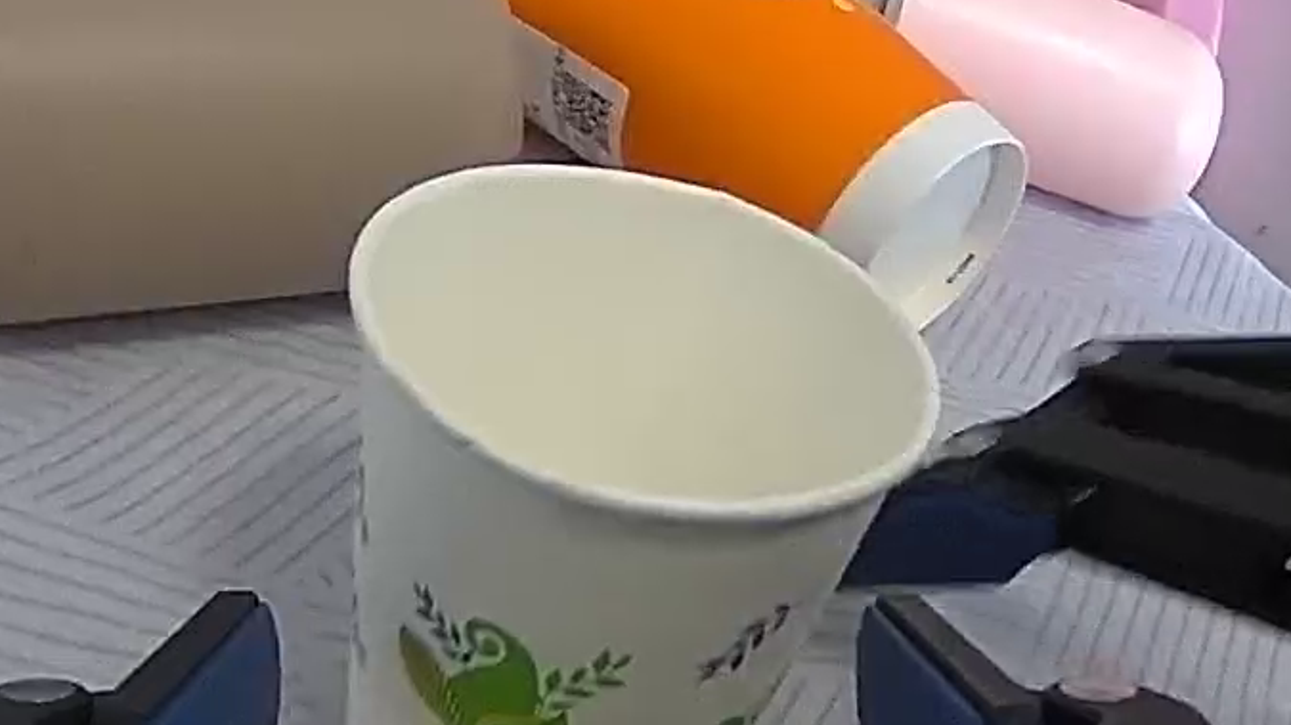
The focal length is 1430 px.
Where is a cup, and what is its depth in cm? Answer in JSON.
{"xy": [647, 414], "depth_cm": 18.7}
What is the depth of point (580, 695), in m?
0.151
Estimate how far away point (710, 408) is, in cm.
18.4
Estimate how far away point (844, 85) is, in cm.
29.1
